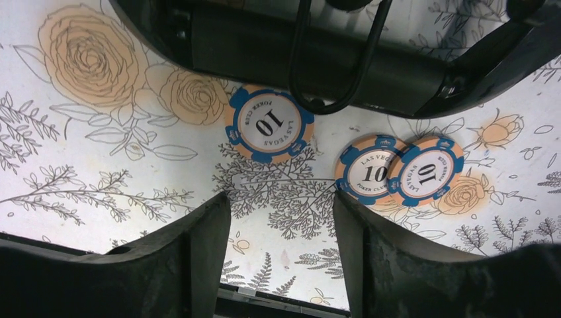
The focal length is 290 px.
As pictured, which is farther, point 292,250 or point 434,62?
point 292,250

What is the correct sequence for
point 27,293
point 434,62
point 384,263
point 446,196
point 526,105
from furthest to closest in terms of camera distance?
point 446,196, point 526,105, point 434,62, point 384,263, point 27,293

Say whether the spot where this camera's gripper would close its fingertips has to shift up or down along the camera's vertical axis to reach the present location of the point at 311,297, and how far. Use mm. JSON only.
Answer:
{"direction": "down", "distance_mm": 75}

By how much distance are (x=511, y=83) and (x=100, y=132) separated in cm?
16.5

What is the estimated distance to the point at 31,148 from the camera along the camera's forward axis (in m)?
0.132

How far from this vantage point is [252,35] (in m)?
0.091

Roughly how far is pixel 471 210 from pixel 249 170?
0.128 meters

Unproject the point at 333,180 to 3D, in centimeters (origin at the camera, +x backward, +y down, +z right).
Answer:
(-14.7, 0.9, 2.6)

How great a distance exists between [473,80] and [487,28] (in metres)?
0.034

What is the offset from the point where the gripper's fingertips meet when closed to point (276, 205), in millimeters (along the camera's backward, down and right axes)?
(-5, 5, -3)

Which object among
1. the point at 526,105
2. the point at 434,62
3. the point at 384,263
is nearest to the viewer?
the point at 384,263

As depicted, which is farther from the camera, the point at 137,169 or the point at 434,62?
the point at 137,169

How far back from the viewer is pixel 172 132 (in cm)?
13.1

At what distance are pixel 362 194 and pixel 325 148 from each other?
3.5 cm

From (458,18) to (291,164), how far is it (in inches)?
3.61

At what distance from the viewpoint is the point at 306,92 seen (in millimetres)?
102

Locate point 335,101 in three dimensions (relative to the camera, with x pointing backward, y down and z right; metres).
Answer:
(-0.105, -0.022, 0.019)

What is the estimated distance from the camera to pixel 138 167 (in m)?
0.139

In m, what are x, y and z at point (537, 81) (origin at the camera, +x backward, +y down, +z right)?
(-0.125, -0.035, 0.112)

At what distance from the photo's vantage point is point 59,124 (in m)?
0.127

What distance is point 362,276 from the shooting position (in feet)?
0.311

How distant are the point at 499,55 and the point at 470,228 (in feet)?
0.383

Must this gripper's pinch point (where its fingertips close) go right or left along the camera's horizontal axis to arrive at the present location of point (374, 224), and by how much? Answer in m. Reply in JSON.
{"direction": "right", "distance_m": 0.031}

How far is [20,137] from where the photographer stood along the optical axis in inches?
5.07

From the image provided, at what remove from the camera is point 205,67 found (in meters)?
0.099

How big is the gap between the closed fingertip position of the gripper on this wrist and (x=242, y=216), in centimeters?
2.6

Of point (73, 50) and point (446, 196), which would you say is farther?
point (446, 196)
